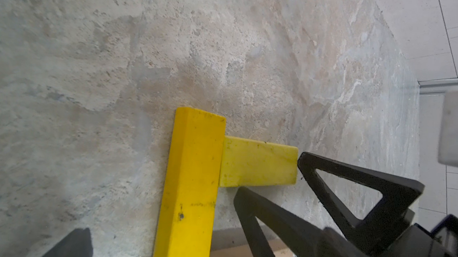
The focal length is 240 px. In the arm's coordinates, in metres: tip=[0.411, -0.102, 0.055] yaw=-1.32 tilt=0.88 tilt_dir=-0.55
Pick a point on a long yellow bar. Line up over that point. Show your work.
Long yellow bar: at (195, 157)
Where the gripper would land: (161, 214)
Offset right in the image ≈ 0.017 m
Offset up in the image ≈ 0.025 m
Image right, in the arm's axes = (cos(yaw), sin(yaw)) = (cos(-1.32), sin(-1.32)) = (0.248, -0.969)
Image up, in the arm's axes = (-sin(yaw), cos(yaw)) = (0.969, 0.248)
Move = offset right * image right + offset up * image up = 0.017 * (0.248, -0.969) + 0.025 * (0.969, 0.248) = (0.028, -0.010) m
New position = tip + move = (0.411, -0.102) + (0.028, -0.010) = (0.439, -0.112) m
Length of the move = sqrt(0.028^2 + (-0.010)^2) = 0.030 m
Lined up to begin with (within 0.02 m)? 0.030 >= 0.02, so no
